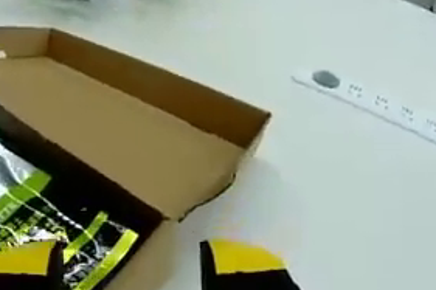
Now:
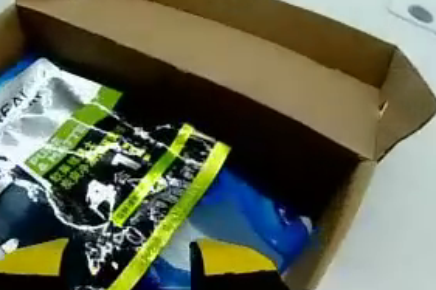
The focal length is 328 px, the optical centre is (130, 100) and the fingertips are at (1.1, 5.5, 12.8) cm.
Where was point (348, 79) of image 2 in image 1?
[217, 143]
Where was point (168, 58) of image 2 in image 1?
[39, 127]
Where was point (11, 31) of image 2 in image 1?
out of view
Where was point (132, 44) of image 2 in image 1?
[16, 112]
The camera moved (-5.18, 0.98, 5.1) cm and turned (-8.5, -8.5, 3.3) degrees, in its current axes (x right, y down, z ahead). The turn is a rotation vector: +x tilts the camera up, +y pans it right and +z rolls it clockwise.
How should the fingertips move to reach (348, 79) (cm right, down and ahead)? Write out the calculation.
Match in image 1: (217, 143)
Lens distortion: too large to triangulate
Depth ≈ 21.5 cm
Right of the camera ≈ 17.0 cm
Down from the camera ≈ -1.6 cm
From the fingertips = (right, down, depth) - fingertips = (17.0, -1.6, 21.5) - (1.1, 5.5, 12.8) = (15.9, -7.1, 8.7) cm
Would closing now pinch that exact spot? no
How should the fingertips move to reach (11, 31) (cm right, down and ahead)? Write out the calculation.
Match in image 1: out of view, so can't triangulate
Depth ≈ 28.2 cm
Right of the camera ≈ -10.9 cm
Down from the camera ≈ -6.3 cm
From the fingertips = (right, down, depth) - fingertips = (-10.9, -6.3, 28.2) - (1.1, 5.5, 12.8) = (-12.0, -11.8, 15.4) cm
Would closing now pinch that exact spot? no
